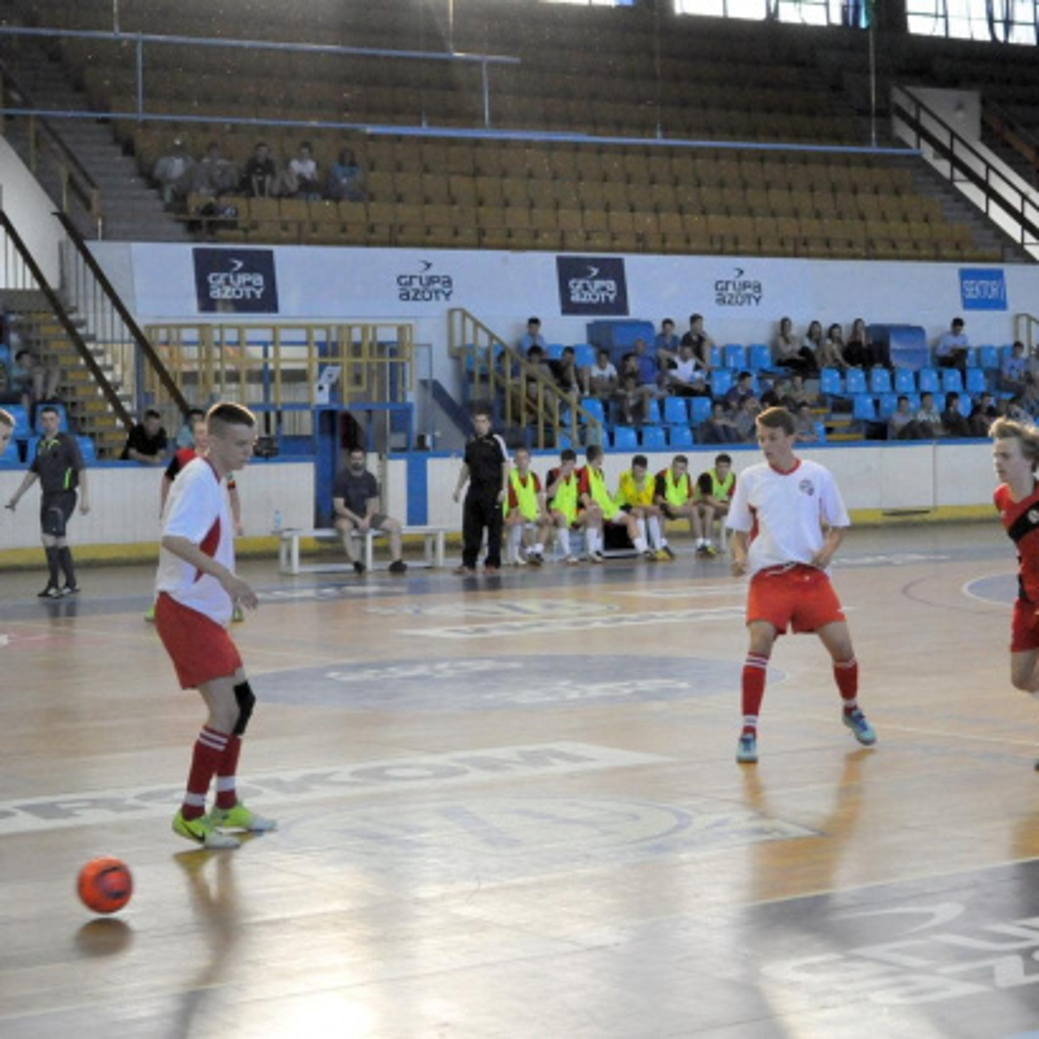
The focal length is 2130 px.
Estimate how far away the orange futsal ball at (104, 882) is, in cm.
805.5
